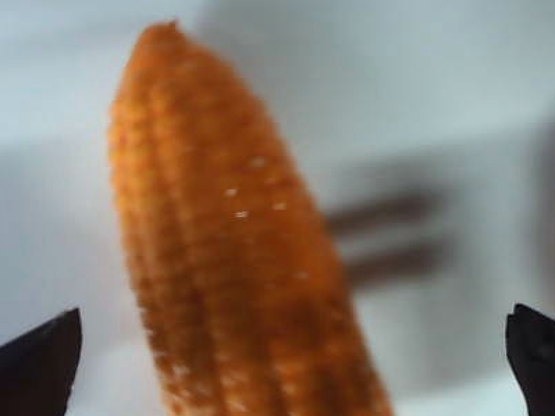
(1) how far is the corn away from the gripper tips
No need to be exact. Use a full sentence.
Solution: The distance from the fingertips to the corn is 3 cm.
